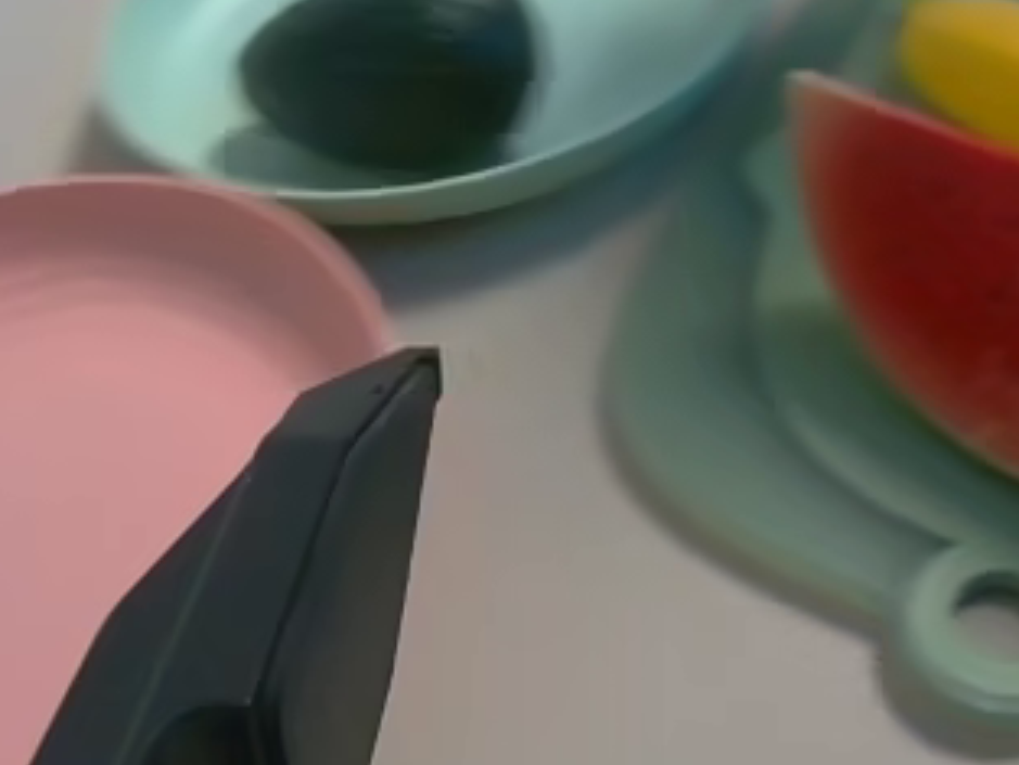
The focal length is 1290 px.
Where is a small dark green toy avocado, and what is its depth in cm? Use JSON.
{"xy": [402, 66], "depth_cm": 30.6}
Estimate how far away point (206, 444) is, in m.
0.279
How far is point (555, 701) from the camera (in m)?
0.233
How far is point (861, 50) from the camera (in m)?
0.351
